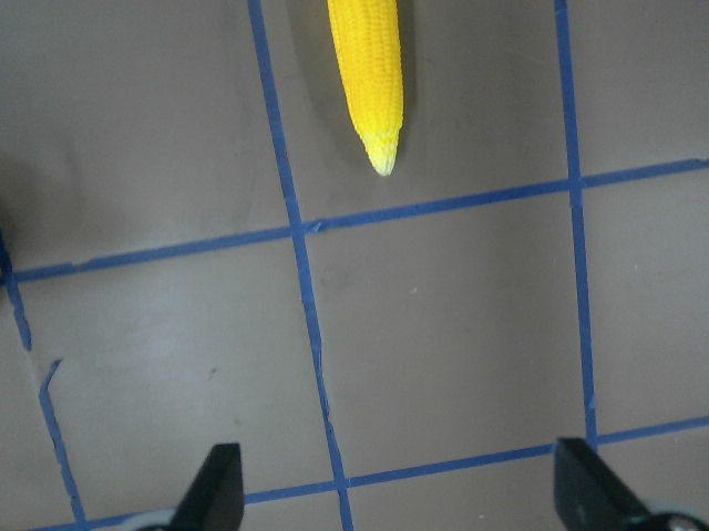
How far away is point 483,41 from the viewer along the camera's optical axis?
406 millimetres

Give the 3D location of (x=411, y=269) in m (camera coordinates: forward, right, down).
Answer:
(0.443, 0.048, 0.002)

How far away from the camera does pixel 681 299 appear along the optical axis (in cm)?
45.8

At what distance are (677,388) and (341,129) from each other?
388mm

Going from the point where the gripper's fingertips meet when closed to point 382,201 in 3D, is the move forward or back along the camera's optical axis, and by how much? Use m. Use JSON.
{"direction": "forward", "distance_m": 0.269}

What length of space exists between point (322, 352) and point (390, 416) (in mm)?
88

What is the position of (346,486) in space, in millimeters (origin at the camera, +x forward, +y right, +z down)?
(482, -9, 206)

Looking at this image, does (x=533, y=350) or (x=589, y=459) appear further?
(x=533, y=350)

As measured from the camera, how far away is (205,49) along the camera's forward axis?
0.399m

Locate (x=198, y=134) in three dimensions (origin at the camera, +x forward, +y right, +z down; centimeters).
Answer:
(41.3, -12.6, -10.7)

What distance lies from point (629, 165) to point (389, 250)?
0.703 feet

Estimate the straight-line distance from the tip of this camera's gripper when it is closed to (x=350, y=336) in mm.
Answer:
293

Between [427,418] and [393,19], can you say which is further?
[427,418]

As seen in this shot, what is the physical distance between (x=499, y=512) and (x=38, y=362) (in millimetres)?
445

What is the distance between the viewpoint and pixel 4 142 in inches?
16.08

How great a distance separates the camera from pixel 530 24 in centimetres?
40.5

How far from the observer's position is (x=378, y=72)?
0.366m

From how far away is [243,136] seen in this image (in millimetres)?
414

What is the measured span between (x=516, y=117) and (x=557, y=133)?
3.7 cm

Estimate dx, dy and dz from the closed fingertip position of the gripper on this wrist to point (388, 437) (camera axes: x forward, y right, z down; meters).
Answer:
(0.313, 0.018, 0.099)

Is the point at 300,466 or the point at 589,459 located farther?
the point at 300,466

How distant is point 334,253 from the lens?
17.21 inches

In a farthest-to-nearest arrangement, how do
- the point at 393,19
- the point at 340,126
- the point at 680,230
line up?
the point at 680,230, the point at 340,126, the point at 393,19

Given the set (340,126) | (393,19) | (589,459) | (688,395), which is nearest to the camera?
(589,459)

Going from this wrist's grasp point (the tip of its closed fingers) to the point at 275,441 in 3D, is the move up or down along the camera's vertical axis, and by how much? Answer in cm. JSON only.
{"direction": "down", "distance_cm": 10.2}

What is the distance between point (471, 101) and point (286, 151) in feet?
0.509

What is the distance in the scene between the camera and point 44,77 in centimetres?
40.0
